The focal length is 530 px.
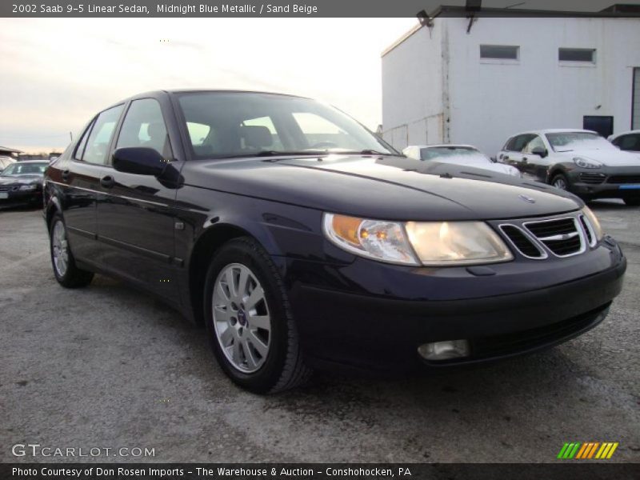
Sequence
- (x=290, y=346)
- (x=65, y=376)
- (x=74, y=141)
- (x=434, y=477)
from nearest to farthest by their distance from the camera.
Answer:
(x=434, y=477) → (x=290, y=346) → (x=65, y=376) → (x=74, y=141)

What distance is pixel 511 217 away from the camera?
2082 mm

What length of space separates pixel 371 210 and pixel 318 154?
3.85 ft

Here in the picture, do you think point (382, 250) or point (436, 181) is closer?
point (382, 250)

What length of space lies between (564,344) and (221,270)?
1871 mm

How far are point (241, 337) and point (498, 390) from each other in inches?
46.4

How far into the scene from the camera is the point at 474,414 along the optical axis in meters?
2.19

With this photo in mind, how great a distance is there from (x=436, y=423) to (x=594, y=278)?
0.86 m

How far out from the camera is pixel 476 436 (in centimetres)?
202

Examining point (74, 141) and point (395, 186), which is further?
point (74, 141)

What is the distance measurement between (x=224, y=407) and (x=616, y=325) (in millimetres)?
2330

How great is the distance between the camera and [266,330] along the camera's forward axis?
229 centimetres

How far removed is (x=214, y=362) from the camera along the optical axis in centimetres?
280

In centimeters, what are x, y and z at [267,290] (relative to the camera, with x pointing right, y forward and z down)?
(-21, 217, 21)

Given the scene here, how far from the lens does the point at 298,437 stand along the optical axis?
2.04 metres

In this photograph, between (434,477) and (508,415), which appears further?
(508,415)

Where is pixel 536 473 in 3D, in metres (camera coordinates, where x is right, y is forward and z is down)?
(0.72, 1.79, 0.78)

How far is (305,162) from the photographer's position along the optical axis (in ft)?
8.95

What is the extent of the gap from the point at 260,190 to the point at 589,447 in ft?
5.26

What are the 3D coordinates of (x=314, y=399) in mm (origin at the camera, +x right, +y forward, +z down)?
(-23, 2342, 699)

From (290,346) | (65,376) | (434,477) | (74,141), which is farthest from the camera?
(74,141)

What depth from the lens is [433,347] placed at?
6.35 feet

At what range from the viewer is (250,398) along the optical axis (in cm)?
237
